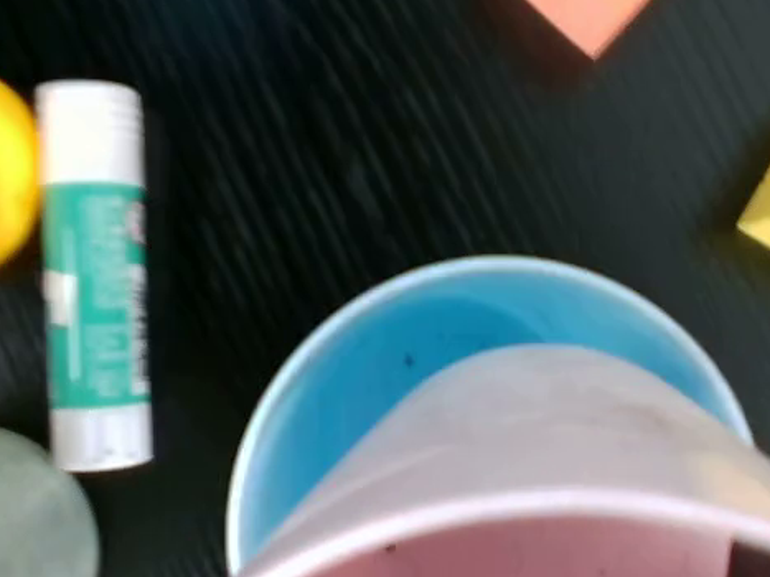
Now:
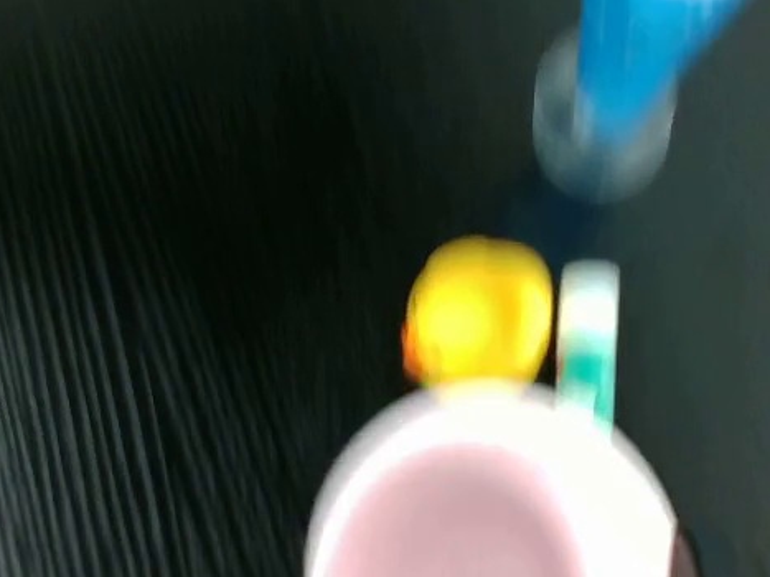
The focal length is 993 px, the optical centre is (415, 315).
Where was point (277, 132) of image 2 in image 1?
out of view
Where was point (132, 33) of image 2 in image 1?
out of view
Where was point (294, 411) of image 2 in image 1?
out of view
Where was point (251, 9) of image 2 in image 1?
out of view
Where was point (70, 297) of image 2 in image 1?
out of view
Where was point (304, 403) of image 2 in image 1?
out of view
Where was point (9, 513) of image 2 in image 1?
out of view
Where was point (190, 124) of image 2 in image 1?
out of view
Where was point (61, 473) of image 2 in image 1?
out of view
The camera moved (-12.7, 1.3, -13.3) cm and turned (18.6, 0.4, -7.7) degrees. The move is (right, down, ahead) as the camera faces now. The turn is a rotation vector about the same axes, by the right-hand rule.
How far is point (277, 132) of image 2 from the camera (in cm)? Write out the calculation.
Same point in image 1: out of view, so can't triangulate
Depth: about 36.0 cm
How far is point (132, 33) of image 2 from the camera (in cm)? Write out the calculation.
Same point in image 1: out of view, so can't triangulate
Depth: about 37.0 cm
